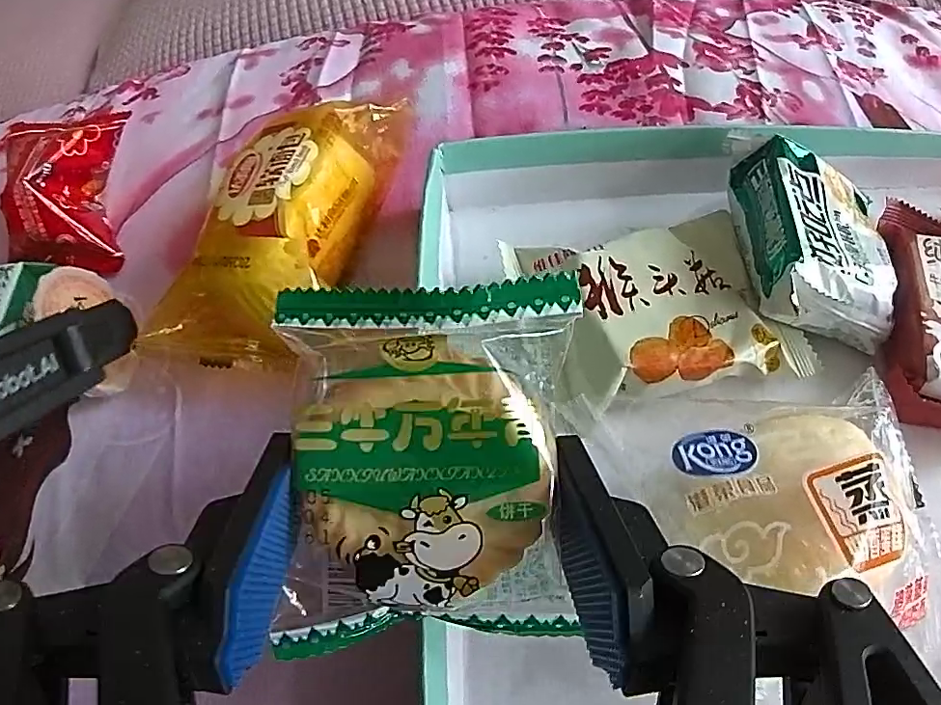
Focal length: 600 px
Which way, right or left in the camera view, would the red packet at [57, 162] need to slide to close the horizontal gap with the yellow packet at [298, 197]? right
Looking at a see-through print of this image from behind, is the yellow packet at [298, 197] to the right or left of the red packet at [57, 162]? left
